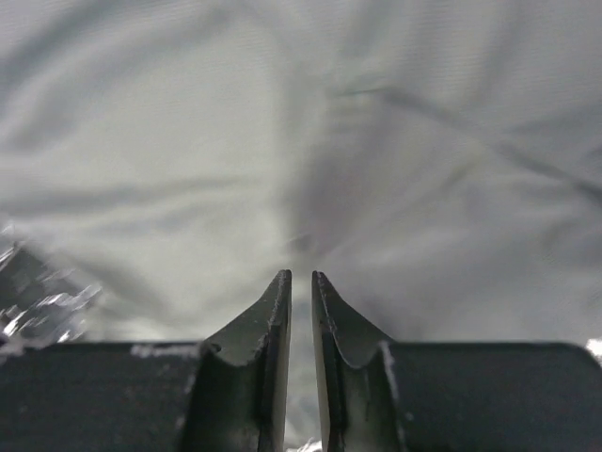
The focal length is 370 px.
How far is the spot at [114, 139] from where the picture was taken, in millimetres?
about 185 mm
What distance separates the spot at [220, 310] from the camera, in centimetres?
about 23.4 cm
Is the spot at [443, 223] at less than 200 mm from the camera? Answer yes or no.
yes
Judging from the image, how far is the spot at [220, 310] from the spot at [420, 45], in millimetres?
about 182 mm
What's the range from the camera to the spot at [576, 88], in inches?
about 5.3 in
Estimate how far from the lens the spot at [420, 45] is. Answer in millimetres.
about 137 mm
